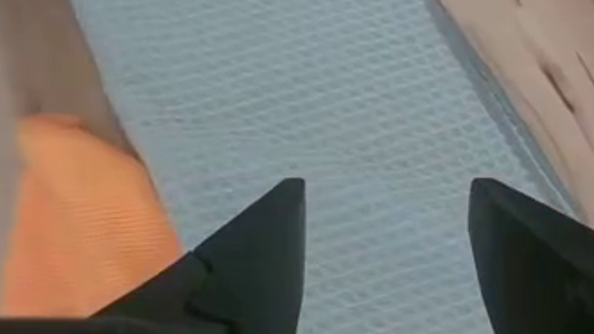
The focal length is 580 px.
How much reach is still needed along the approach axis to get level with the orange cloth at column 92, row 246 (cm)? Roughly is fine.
11 cm

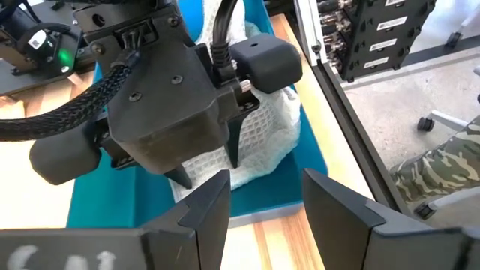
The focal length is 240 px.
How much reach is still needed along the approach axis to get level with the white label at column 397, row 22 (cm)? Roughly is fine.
34 cm

